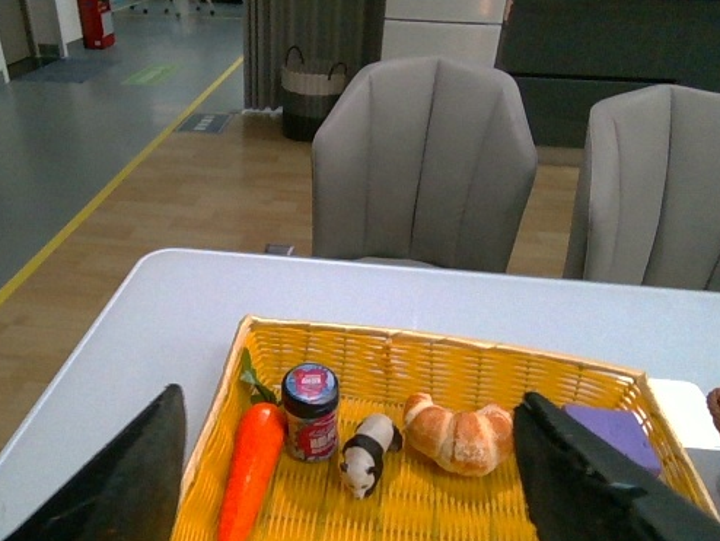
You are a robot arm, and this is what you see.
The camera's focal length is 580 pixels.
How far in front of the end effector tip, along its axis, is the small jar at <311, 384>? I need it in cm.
Roughly 29.1 cm ahead of the tips.

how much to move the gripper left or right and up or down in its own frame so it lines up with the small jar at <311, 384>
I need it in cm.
It's 0.7 cm to the right and 23.4 cm down in the gripper's frame.

